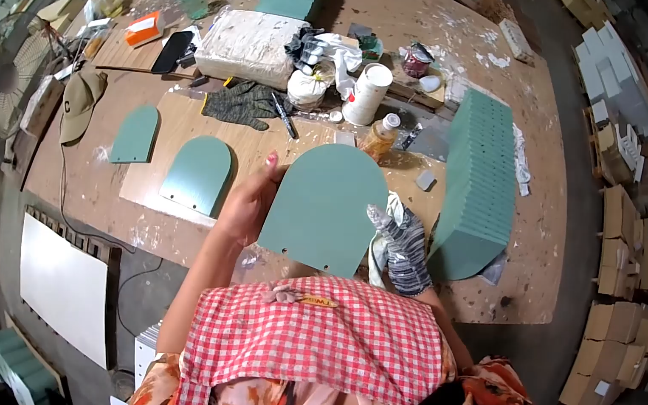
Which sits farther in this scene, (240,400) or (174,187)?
(174,187)

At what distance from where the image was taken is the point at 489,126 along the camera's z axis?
20.65 inches

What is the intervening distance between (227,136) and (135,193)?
283mm

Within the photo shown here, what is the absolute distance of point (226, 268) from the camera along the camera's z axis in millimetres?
334

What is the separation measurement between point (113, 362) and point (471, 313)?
2136mm

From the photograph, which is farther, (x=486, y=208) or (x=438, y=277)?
(x=438, y=277)

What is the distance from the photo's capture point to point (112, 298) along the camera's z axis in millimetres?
1195

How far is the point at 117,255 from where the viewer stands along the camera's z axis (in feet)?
4.10

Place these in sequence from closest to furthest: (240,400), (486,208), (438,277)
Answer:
(240,400) → (486,208) → (438,277)

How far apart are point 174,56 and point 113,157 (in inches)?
13.03

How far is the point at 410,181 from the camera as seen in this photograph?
62.2cm

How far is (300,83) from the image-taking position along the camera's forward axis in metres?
0.55

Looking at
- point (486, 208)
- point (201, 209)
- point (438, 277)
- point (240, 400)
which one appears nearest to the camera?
point (240, 400)

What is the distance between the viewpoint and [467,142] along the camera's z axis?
511 mm

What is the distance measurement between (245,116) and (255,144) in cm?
8.3

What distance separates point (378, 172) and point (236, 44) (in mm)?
497

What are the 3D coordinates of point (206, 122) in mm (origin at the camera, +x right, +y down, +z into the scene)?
(-296, -204, 592)

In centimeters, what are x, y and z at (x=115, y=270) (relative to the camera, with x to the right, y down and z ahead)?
(-133.5, 42.1, 122.9)

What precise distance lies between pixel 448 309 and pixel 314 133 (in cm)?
56.4

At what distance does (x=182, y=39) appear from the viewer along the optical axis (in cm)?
57.7

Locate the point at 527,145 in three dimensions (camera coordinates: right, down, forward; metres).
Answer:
(0.739, -0.217, 0.720)

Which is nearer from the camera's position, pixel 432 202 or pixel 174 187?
pixel 174 187

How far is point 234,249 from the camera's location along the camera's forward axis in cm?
33.6
